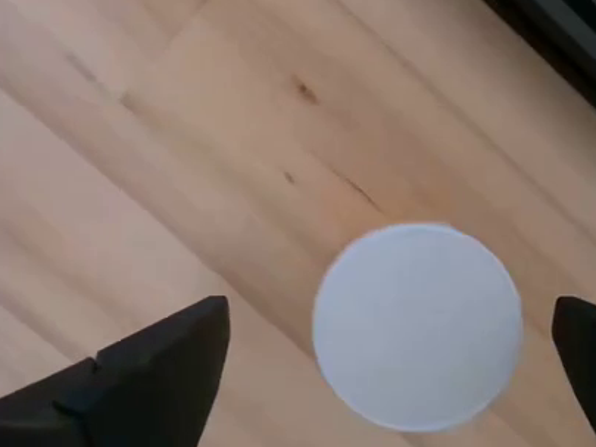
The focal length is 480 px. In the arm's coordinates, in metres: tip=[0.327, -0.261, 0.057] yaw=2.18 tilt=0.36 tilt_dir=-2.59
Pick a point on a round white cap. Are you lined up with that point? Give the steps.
Round white cap: at (417, 308)
Where the gripper would land: (399, 313)
Error right in the image ≈ 0.003 m
Error up in the image ≈ 0.002 m
Image right, in the arm's axes = (cos(yaw), sin(yaw)) = (cos(2.18), sin(2.18)) = (-0.572, 0.820)
Image up, in the arm's axes = (-sin(yaw), cos(yaw)) = (-0.820, -0.572)
Move = error right × image right + error up × image up = 0.003 × (-0.572, 0.820) + 0.002 × (-0.820, -0.572) = (-0.003, 0.001) m
New position = tip + move = (0.327, -0.261) + (-0.003, 0.001) = (0.324, -0.260) m
Distance to move = √((-0.003)² + 0.001²) = 0.003 m
Lined up (within 0.02 m)? 0.003 < 0.02, so yes
